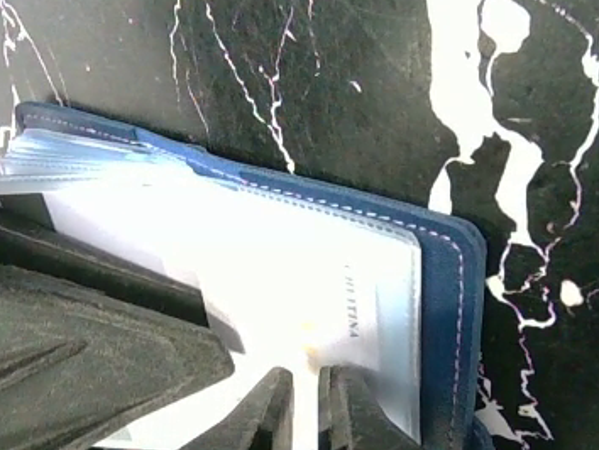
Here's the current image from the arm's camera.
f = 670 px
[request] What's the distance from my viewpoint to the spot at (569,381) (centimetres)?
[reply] about 11.2 cm
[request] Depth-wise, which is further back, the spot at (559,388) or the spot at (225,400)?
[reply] the spot at (225,400)
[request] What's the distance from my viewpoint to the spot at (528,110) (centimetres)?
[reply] about 9.8 cm
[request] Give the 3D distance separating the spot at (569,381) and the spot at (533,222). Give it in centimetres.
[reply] about 3.0 cm
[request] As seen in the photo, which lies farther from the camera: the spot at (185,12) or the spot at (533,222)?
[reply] the spot at (185,12)
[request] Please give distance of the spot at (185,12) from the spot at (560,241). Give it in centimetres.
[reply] about 9.0 cm
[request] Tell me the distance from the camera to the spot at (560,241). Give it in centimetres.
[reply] about 10.3 cm
